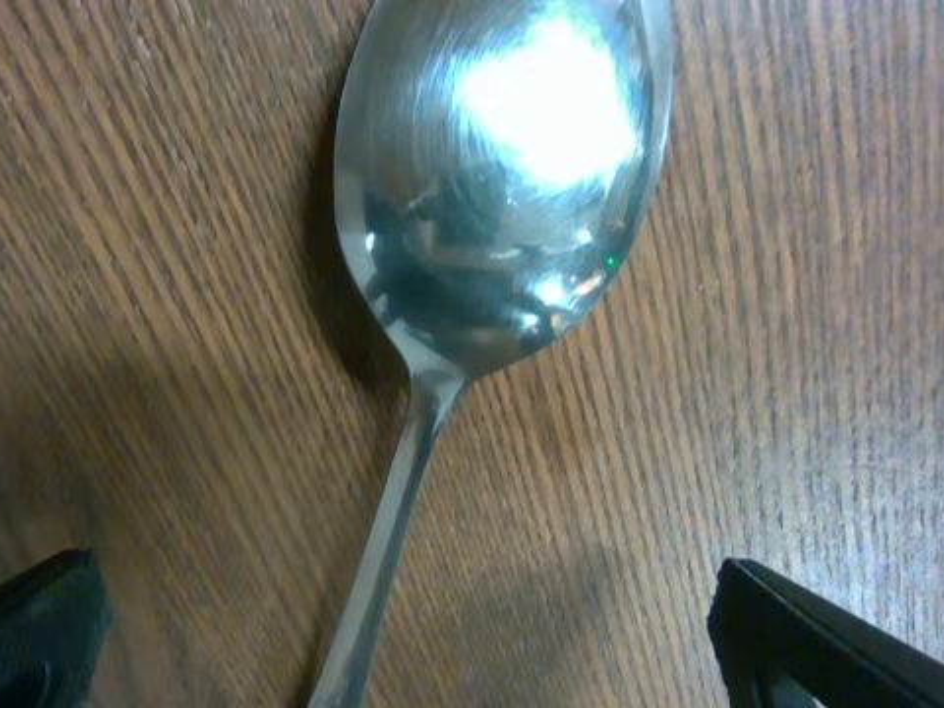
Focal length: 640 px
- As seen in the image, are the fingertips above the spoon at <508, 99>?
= no
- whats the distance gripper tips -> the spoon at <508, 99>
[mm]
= 70
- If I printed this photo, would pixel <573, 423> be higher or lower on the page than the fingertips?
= higher
